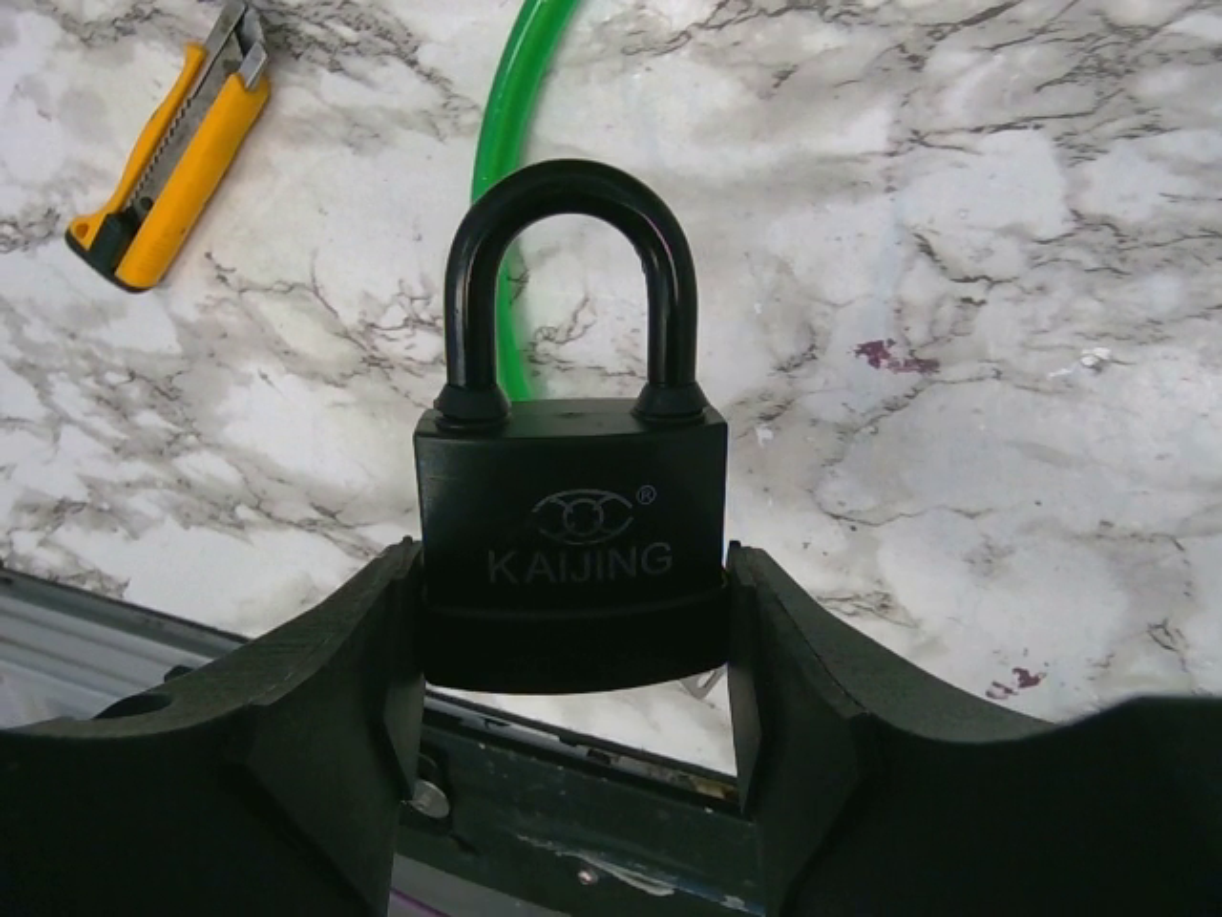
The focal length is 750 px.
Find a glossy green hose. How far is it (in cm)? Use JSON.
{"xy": [503, 109], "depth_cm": 23.1}
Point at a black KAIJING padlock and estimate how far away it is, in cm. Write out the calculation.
Pixel: (575, 511)
Edges: (570, 161), (570, 690)
Apparent size = 690 - 161 = 529 px
True size ≈ 8.7 cm
Distance = focal length × true size / apparent size = 750 × 8.7 / 529 = 12.3 cm
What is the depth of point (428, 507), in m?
0.122
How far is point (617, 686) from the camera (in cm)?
13.2
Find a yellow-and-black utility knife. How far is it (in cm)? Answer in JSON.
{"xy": [193, 134], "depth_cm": 27.0}
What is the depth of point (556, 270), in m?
0.261
